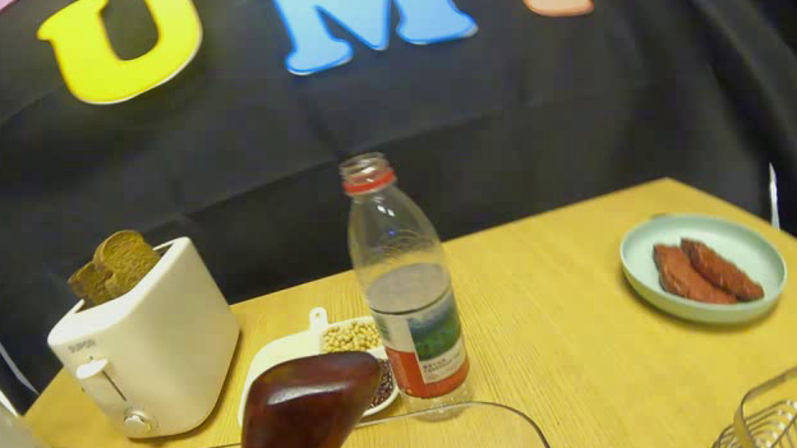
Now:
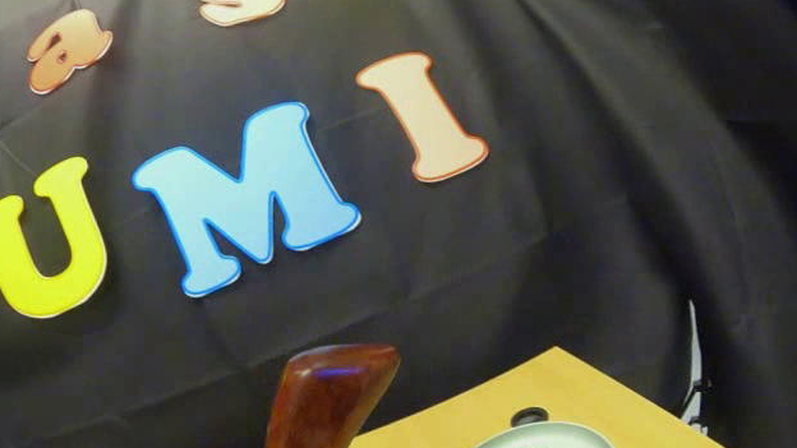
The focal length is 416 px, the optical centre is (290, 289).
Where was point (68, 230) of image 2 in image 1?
[158, 15]
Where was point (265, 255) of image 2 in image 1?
[379, 43]
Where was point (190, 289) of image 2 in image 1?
[295, 66]
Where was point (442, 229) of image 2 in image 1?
[554, 54]
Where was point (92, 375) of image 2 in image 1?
[161, 172]
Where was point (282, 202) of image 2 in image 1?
[399, 1]
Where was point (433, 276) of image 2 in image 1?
[546, 94]
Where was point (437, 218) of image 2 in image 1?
[548, 45]
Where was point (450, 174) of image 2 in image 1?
[560, 12]
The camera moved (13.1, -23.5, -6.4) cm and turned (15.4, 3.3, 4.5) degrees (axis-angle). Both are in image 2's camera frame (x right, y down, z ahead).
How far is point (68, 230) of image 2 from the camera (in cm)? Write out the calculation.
Match in image 1: (158, 15)
Lens distortion: too large to triangulate
Depth by eye ≈ 75.5 cm
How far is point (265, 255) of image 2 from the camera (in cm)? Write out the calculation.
Match in image 1: (379, 43)
Lens distortion: too large to triangulate
Depth by eye ≈ 75.3 cm
